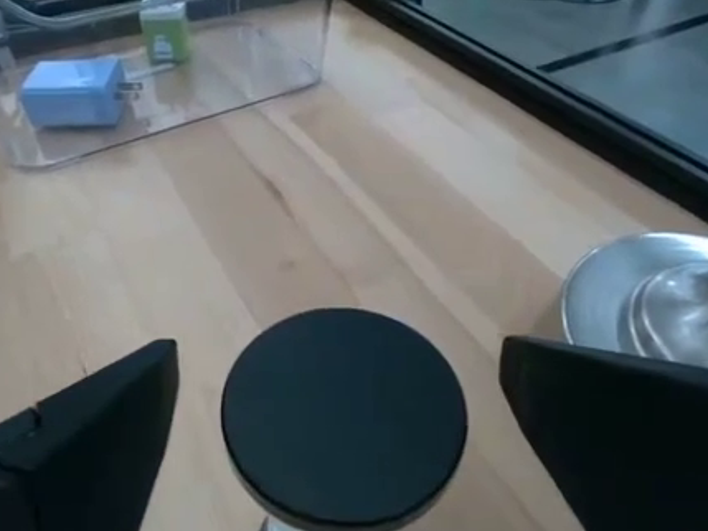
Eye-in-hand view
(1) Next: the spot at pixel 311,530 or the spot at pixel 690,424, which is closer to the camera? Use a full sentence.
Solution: Checking the spot at pixel 311,530 against the spot at pixel 690,424, the one with less depth is the spot at pixel 690,424.
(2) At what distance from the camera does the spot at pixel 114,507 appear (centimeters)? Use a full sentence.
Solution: The camera is separated from the spot at pixel 114,507 by 7.4 centimetres.
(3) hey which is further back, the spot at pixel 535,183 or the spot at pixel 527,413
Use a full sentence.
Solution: Of the spot at pixel 535,183 and the spot at pixel 527,413, the more remote from the camera is the spot at pixel 535,183.
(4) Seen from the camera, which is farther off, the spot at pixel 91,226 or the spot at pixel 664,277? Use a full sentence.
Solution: Ranking the spot at pixel 91,226 and the spot at pixel 664,277 by depth, the farther comes out as the spot at pixel 91,226.
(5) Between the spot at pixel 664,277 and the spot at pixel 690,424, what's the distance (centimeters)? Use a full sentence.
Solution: The spot at pixel 690,424 lies at a distance from the spot at pixel 664,277 of about 16.2 centimetres.
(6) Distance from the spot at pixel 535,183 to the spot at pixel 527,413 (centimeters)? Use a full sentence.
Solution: Going straight from the spot at pixel 527,413 to the spot at pixel 535,183 covers 24.7 centimetres.
